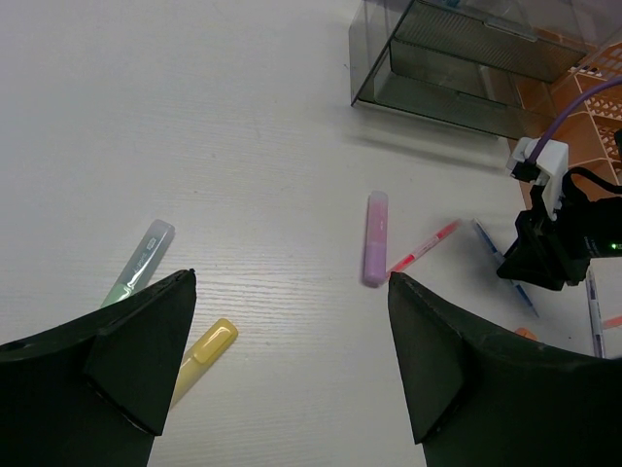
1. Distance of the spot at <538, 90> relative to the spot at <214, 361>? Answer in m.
Around 0.534 metres, point to point.
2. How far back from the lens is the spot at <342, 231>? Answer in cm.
Looks like 44.5 centimetres.
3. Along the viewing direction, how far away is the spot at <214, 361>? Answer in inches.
It's roughly 13.7 inches from the lens.
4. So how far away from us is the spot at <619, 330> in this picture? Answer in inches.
Maybe 20.1 inches.
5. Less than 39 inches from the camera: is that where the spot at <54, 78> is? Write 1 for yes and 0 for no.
1
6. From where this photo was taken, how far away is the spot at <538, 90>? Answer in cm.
51.2 centimetres from the camera.
